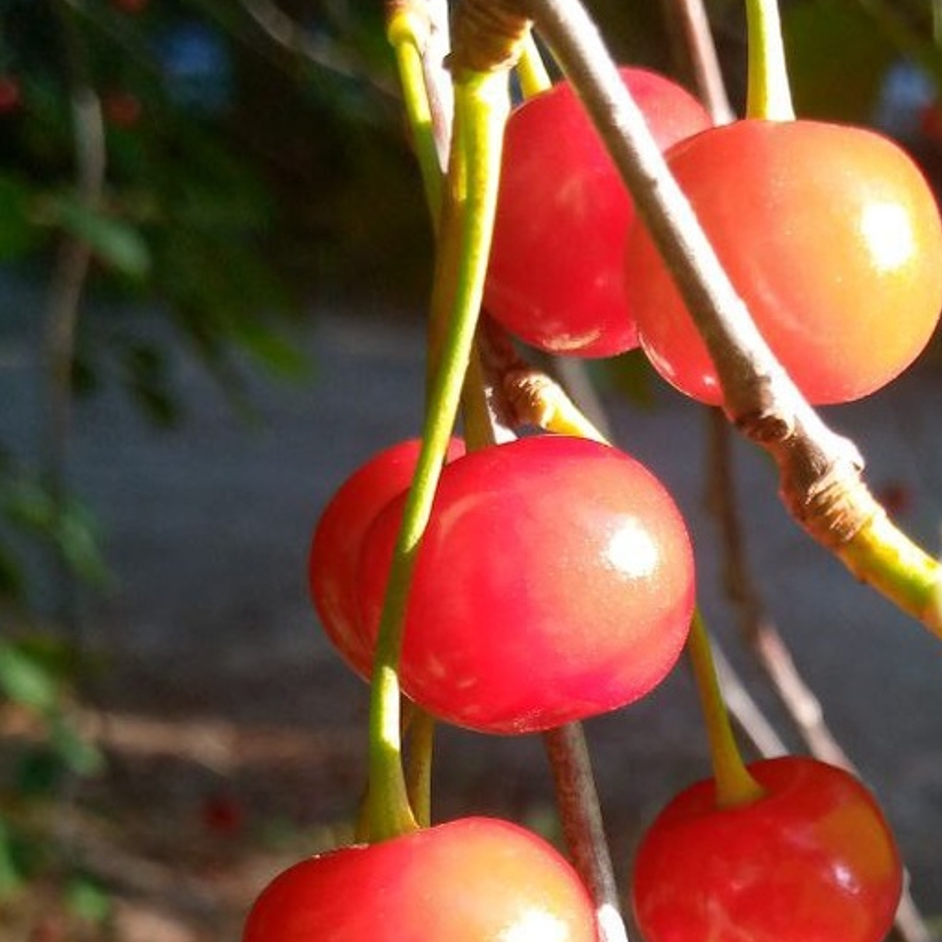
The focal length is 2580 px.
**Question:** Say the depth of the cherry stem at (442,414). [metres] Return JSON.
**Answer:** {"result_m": 0.13}

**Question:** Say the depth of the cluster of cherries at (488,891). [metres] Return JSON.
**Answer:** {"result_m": 0.13}

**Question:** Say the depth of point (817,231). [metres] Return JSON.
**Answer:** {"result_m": 0.13}

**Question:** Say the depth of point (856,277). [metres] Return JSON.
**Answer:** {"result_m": 0.14}

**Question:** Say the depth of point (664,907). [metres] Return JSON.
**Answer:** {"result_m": 0.15}

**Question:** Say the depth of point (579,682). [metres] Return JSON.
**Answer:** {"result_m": 0.13}

